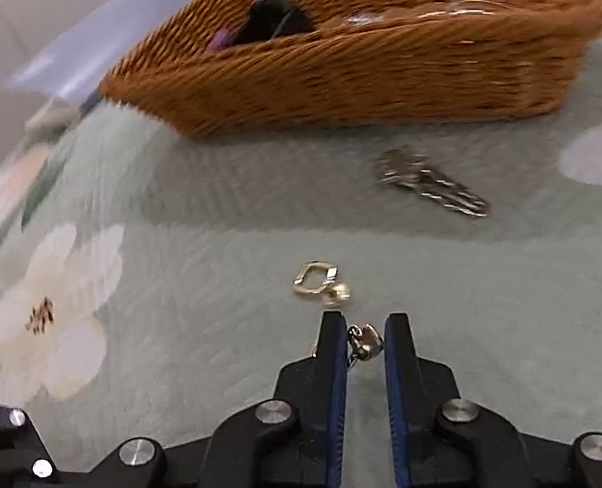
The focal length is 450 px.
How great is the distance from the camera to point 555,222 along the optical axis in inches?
5.59

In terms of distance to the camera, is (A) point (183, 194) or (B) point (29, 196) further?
(B) point (29, 196)

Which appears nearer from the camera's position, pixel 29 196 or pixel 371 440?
pixel 371 440

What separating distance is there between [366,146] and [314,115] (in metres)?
0.032

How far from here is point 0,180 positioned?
46.4cm

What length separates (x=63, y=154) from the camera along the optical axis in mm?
394

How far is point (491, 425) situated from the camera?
0.244 ft

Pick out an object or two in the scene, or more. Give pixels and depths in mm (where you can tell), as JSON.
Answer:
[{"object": "gold square-looped earring", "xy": [319, 281], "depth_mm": 171}, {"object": "bed", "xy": [582, 382], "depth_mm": 107}, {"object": "small metal earring", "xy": [361, 340]}, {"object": "wicker basket", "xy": [404, 72], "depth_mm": 169}]

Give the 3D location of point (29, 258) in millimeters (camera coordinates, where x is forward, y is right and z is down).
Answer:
(292, -207, 14)

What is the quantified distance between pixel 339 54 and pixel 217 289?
0.360 ft

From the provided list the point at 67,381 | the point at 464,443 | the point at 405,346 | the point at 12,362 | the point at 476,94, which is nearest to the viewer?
the point at 464,443

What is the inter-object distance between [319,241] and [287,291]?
0.084 ft

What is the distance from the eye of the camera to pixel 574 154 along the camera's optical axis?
15.6 centimetres

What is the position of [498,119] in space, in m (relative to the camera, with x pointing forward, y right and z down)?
(0.183, 0.089, -0.057)

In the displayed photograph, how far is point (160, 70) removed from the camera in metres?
0.213

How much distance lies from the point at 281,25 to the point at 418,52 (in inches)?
4.17

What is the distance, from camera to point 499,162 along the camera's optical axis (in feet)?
0.561

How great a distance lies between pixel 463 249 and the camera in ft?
0.503
